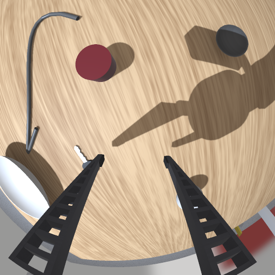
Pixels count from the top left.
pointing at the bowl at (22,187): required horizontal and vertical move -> 230 mm left and 91 mm down.
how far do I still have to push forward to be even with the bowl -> ~14 mm.
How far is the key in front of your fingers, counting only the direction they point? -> ~18 mm.
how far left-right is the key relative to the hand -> 66 mm left.
